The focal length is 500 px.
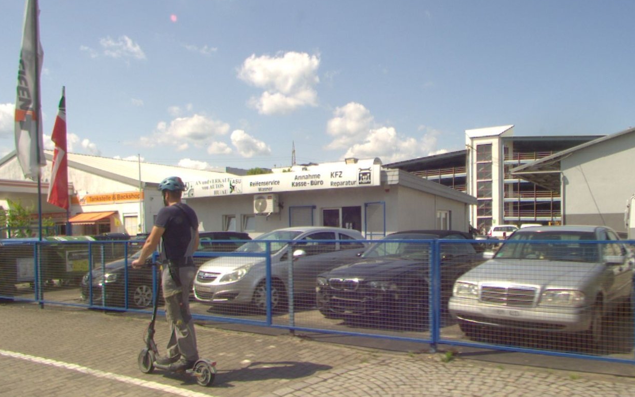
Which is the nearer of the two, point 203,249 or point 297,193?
point 203,249

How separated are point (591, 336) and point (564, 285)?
2.33ft

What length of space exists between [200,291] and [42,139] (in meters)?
6.94

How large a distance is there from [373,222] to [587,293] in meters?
11.0

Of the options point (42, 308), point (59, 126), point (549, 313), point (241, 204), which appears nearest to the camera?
point (549, 313)

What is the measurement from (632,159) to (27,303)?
3084 cm

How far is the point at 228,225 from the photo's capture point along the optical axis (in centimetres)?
2028

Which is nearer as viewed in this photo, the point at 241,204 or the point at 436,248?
the point at 436,248

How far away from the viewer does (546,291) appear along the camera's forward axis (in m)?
5.48

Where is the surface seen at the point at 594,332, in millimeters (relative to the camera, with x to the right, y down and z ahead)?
(3070, 1420, 5275)

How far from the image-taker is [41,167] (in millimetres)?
10058

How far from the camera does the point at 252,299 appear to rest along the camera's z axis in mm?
8477

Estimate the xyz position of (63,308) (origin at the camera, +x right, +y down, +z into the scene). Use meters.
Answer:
(-5.02, 2.12, 10.09)

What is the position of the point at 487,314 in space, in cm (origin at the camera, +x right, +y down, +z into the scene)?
(204, 133, 580)

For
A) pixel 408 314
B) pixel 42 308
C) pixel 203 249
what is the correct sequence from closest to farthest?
1. pixel 203 249
2. pixel 408 314
3. pixel 42 308

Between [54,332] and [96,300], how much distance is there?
1.54 meters

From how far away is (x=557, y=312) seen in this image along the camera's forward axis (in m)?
5.34

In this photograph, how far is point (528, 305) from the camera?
5470 millimetres

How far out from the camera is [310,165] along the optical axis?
68.2ft

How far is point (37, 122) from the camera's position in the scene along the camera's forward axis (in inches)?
397

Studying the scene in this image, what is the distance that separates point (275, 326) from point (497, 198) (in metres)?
73.8

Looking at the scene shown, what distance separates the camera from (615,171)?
2929 cm
